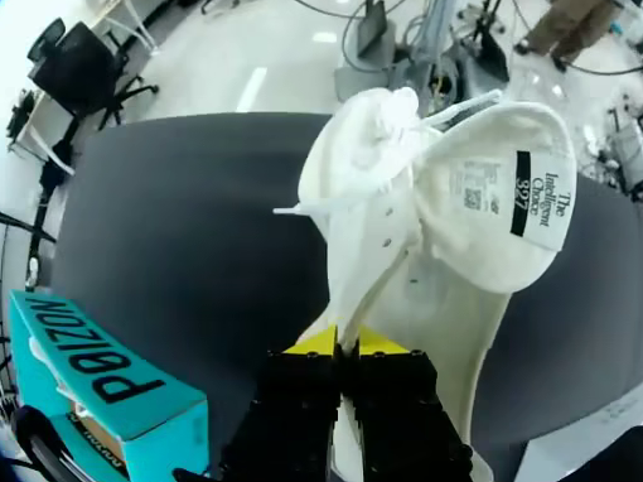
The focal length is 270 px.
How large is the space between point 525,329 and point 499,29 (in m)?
2.269

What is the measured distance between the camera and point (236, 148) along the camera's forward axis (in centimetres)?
34.0

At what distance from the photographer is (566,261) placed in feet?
0.790

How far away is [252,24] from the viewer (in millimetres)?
1525

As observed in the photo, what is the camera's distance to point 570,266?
0.239 metres

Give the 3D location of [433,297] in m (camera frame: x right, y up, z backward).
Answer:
(0.068, -0.036, -0.152)

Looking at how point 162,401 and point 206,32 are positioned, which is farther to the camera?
point 206,32

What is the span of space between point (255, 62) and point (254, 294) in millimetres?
1659

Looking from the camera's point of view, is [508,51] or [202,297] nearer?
[202,297]

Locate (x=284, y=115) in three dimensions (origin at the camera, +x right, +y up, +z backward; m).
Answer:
(-0.055, 0.174, -0.342)

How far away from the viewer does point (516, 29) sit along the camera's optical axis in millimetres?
1122

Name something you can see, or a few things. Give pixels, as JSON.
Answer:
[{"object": "white shoe", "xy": [430, 212]}, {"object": "tongue", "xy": [499, 199]}]

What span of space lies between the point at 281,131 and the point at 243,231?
142 millimetres

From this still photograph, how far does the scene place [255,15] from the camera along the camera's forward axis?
5.109 feet

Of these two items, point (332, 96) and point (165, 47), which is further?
point (165, 47)

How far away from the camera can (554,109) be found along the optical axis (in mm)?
1035

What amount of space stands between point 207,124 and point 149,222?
174 mm

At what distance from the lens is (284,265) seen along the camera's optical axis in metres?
0.296
